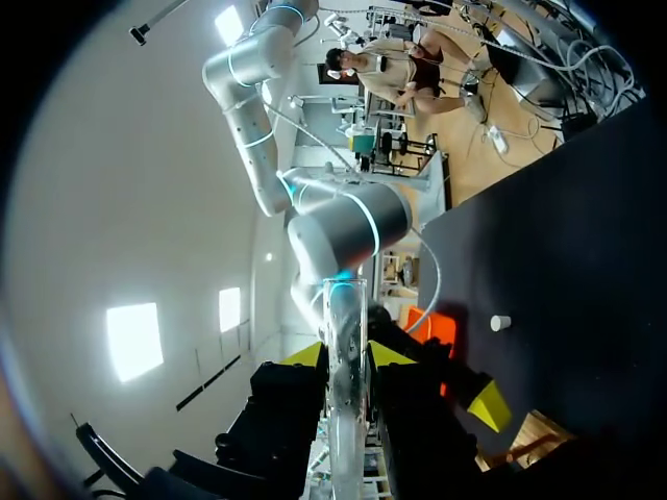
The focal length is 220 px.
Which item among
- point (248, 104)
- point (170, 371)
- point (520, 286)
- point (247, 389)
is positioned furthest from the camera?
point (247, 389)

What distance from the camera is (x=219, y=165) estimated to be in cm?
234.4

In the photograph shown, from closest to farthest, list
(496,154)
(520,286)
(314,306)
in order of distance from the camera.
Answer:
(520,286)
(314,306)
(496,154)

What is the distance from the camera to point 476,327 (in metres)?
0.33

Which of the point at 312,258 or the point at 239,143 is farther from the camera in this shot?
the point at 239,143

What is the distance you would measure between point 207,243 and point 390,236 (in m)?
2.71

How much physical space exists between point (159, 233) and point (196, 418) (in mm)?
2097

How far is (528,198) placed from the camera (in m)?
0.21

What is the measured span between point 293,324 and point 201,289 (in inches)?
126.14

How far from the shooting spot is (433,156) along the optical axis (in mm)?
2186

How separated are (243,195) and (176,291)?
2.01m

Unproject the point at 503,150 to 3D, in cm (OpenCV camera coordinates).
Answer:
(102.5, -71.2, 101.6)

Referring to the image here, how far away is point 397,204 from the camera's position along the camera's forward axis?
290 mm

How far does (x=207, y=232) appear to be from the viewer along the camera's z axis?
91.86 inches

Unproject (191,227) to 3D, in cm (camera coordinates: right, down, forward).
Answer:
(-167.1, -36.5, 197.7)

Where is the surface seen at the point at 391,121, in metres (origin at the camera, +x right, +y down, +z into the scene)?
(0.936, -2.798, 3.727)

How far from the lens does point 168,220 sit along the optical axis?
158.1 cm

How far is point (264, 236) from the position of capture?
409.0 cm

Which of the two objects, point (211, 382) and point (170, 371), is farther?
point (211, 382)

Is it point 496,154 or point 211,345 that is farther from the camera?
point 211,345

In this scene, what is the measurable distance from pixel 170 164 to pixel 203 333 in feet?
6.42

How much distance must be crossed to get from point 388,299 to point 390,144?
7.816ft

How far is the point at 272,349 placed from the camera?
461.1cm
